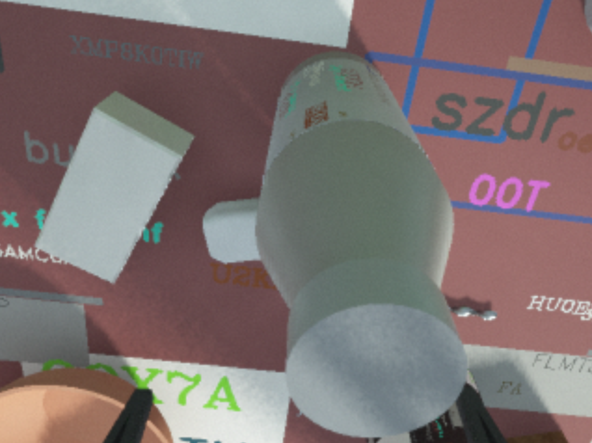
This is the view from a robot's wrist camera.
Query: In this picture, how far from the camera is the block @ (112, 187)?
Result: 21.0 cm
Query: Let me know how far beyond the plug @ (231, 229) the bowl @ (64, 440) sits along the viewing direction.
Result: 8.8 cm
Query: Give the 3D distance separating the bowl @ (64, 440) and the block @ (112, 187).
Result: 19.4 cm
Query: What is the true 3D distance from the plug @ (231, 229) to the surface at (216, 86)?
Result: 6.1 cm
